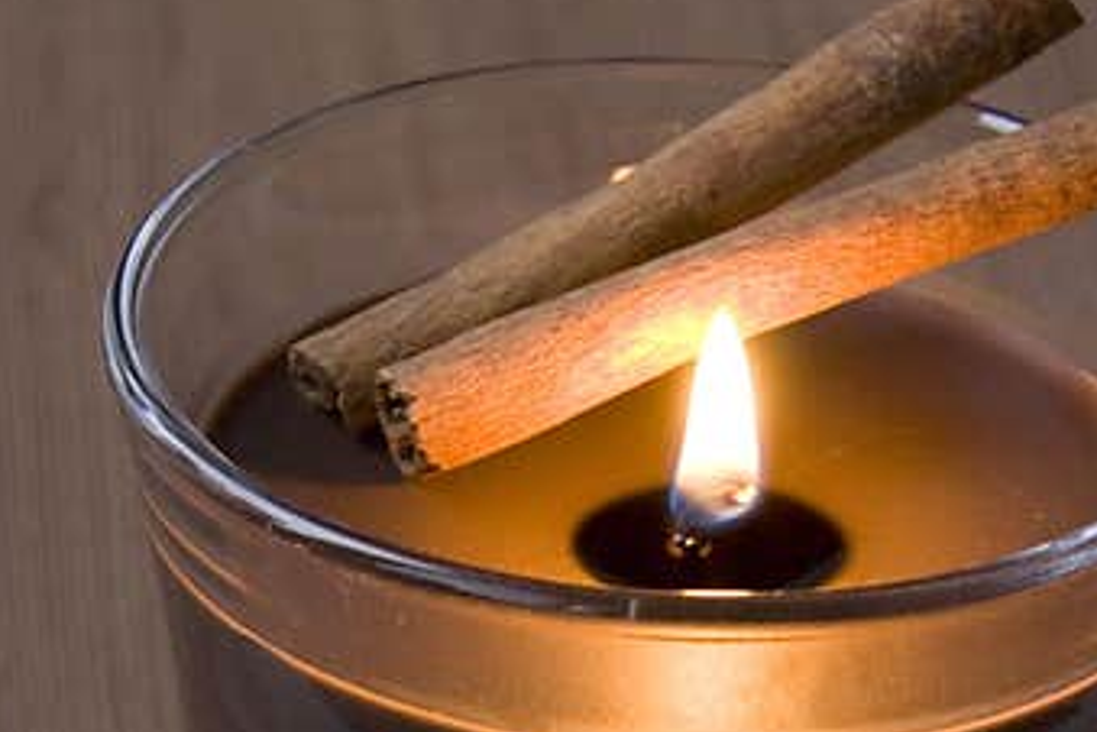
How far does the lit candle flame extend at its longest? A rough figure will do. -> 2 cm
